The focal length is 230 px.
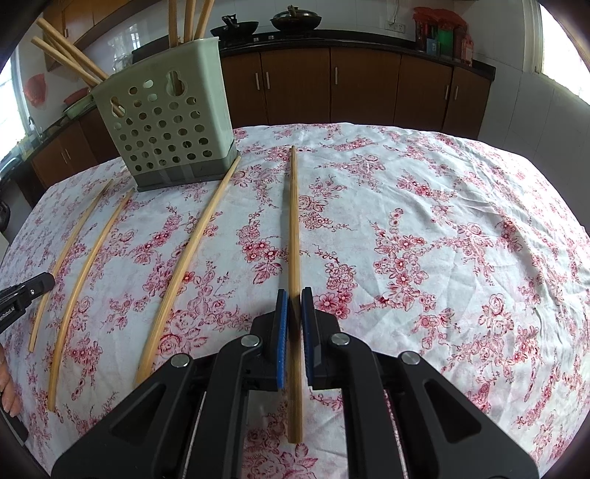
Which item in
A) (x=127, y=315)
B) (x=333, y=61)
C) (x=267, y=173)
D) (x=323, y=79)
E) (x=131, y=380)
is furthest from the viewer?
(x=323, y=79)

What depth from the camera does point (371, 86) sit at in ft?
3.42

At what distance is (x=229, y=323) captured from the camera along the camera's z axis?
0.403ft

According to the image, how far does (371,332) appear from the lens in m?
0.11

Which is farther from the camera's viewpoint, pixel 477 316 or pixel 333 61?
pixel 333 61

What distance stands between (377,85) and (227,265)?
1.37m

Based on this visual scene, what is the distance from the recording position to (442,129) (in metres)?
1.19

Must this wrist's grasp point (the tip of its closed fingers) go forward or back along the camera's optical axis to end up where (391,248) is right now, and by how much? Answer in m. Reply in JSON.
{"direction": "forward", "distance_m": 0.022}

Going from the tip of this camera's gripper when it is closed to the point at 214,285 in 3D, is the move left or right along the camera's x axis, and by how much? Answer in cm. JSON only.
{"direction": "left", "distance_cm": 5.4}

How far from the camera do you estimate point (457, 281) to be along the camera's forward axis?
0.419ft

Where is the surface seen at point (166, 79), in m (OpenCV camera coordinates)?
(-0.107, -0.134, 0.132)

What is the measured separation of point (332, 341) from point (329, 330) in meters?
0.01

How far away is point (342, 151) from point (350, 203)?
94mm

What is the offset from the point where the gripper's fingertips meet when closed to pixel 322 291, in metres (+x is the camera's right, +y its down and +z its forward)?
(0.016, -0.005, 0.005)

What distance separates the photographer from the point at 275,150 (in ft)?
0.82

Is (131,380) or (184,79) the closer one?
(131,380)

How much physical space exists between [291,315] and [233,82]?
1349mm

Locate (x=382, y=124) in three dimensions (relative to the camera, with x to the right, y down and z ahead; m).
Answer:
(0.553, -0.724, 1.231)

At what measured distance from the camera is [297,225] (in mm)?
168

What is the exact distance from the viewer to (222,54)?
890mm

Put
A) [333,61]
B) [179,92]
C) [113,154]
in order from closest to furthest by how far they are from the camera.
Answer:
[179,92] < [333,61] < [113,154]

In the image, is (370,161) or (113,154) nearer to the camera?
(370,161)

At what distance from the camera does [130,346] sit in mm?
109

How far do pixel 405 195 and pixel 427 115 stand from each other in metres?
1.43

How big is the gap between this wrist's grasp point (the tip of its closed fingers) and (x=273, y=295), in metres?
0.01

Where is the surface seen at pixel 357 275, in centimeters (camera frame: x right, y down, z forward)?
(4.0, 2.3, 14.0)

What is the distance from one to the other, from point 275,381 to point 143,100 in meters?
0.23
